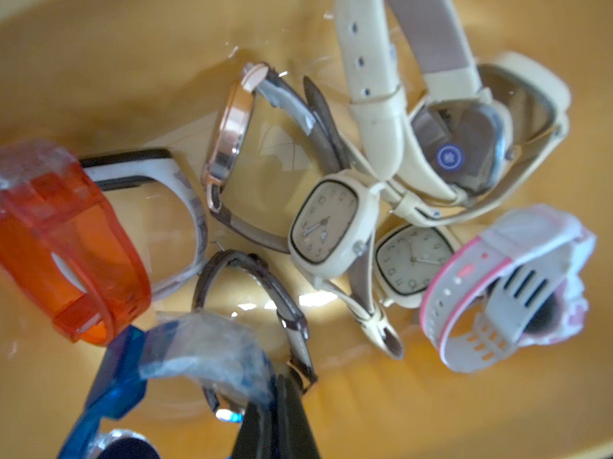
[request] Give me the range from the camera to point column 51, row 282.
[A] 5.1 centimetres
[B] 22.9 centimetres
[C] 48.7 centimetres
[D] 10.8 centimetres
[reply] D
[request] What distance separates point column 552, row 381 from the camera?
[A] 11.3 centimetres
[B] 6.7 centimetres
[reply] A
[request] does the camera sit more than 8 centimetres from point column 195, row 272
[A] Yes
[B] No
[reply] A
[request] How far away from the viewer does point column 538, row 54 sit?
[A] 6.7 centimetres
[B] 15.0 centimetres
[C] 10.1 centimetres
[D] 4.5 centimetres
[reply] C
